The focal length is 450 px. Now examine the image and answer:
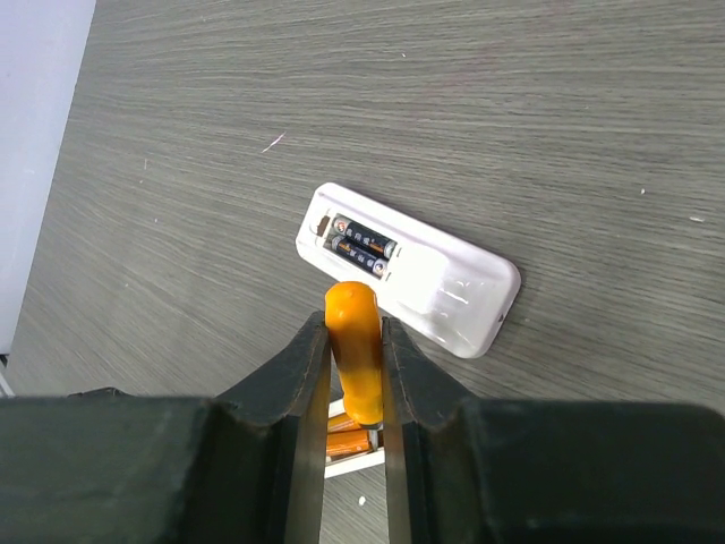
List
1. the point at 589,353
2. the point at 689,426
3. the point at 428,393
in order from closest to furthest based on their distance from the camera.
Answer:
1. the point at 689,426
2. the point at 428,393
3. the point at 589,353

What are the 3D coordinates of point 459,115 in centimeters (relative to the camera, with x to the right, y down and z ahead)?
(5.0, -8.2, 23.3)

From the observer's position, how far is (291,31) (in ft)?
1.060

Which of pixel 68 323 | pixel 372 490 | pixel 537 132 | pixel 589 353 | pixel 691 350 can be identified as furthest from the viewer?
pixel 68 323

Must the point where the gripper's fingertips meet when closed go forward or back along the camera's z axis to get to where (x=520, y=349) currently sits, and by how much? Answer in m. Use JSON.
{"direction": "forward", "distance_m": 0.051}

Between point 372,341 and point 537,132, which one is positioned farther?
point 537,132

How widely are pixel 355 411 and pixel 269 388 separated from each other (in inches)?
2.59

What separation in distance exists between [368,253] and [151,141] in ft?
1.018

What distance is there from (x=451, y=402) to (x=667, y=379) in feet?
0.446

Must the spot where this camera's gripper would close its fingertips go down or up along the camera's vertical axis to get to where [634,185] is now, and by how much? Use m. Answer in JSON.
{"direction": "up", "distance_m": 0.053}

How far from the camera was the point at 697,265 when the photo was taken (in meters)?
0.165

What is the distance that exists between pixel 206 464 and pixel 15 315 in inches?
31.27

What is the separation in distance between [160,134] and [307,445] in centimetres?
42.8

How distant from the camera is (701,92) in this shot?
171 millimetres

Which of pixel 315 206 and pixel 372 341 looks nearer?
pixel 372 341

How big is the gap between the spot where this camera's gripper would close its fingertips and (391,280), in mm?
75

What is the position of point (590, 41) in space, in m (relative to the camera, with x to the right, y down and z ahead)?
(0.102, -0.104, 0.198)

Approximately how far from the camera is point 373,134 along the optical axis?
0.873 feet

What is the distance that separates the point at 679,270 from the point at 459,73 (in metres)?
0.144

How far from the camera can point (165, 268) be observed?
38.5cm

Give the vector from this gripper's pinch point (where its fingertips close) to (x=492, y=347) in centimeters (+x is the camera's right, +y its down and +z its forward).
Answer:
(6.3, 1.8, 5.9)

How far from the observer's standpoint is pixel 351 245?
242 mm

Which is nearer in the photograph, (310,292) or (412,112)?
(412,112)

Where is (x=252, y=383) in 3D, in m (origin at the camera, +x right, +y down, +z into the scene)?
(-0.022, 0.022, 0.087)

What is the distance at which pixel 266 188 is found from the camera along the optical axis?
1.044 ft

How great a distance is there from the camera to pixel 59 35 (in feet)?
1.929

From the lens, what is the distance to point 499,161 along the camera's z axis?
0.713 ft
